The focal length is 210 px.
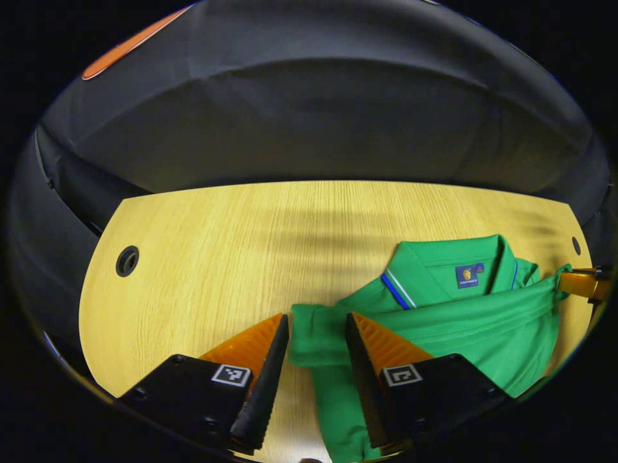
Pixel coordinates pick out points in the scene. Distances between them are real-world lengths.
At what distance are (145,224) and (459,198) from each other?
17.25 inches

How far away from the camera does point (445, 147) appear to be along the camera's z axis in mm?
176

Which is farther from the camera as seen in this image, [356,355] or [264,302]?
[264,302]

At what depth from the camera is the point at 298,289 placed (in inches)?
6.67

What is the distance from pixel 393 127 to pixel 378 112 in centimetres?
2.4

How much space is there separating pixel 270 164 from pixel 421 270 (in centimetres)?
20.5

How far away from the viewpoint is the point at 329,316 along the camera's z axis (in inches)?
5.90

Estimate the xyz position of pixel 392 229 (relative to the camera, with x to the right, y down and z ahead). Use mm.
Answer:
(83, -3, 194)

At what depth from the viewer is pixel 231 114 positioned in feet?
0.535

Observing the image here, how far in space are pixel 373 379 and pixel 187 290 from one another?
189mm

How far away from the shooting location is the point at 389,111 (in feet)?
0.503

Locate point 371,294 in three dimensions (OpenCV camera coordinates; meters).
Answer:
(0.053, 0.061, 0.162)

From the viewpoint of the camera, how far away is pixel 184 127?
0.170 meters

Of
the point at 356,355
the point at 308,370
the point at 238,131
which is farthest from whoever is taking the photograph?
the point at 238,131

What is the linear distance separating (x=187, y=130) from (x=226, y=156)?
0.062 metres

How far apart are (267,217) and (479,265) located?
0.773ft

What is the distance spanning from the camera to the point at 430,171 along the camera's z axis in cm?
21.0

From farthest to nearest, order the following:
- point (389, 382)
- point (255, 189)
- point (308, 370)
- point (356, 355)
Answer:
point (255, 189)
point (308, 370)
point (356, 355)
point (389, 382)

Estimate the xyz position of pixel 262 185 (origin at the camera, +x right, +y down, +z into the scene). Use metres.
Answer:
(-0.058, -0.065, 0.246)

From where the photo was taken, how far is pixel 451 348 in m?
0.114

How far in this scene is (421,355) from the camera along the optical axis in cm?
7.0

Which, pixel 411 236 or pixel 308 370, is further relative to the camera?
pixel 411 236

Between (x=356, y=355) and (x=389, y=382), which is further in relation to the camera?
(x=356, y=355)
